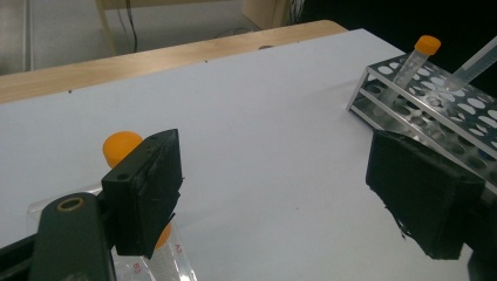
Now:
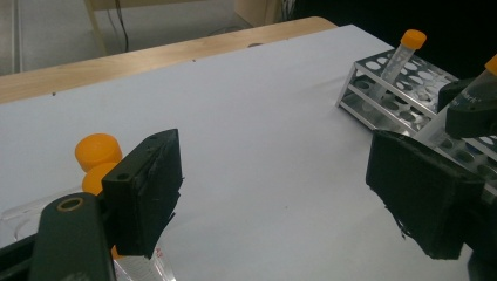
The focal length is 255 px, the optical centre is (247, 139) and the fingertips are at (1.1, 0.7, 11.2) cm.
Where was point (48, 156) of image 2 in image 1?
[66, 151]
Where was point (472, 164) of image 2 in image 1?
[485, 171]
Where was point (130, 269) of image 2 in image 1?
[153, 264]
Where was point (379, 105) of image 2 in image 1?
[390, 110]
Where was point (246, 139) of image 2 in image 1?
[256, 140]
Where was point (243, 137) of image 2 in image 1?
[253, 138]
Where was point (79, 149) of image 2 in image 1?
[106, 145]
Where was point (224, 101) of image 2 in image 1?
[235, 102]
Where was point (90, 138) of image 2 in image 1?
[118, 135]
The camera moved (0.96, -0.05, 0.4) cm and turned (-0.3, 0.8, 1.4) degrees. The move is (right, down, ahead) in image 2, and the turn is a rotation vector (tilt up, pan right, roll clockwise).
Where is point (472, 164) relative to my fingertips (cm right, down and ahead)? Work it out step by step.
In image 1: (485, 171)
Lens distortion: small
With the camera's turn undone = (485, 171) rotated by (0.3, -0.8, -1.4) degrees = (479, 164)
Disparity in x = 479 − 472 = 7 px, too small to triangulate
Depth ≈ 25.8 cm
Right of the camera ≈ 23.1 cm
Down from the camera ≈ 2.5 cm
From the fingertips = (right, down, depth) − fingertips = (23.1, 2.5, 25.8) − (1.1, 0.7, 11.2) = (22.0, 1.8, 14.6) cm
Between the fingers? no
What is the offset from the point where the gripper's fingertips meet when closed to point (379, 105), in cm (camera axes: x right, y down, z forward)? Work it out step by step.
In image 1: (390, 110)
Lens distortion: small
With the camera's turn undone = (390, 110) rotated by (0.3, -0.8, -1.4) degrees = (385, 105)
Disparity in x = 385 − 379 = 6 px, too small to triangulate
Depth ≈ 31.0 cm
Right of the camera ≈ 16.2 cm
Down from the camera ≈ -4.2 cm
From the fingertips = (right, down, depth) − fingertips = (16.2, -4.2, 31.0) − (1.1, 0.7, 11.2) = (15.1, -4.9, 19.8) cm
Between the fingers? no
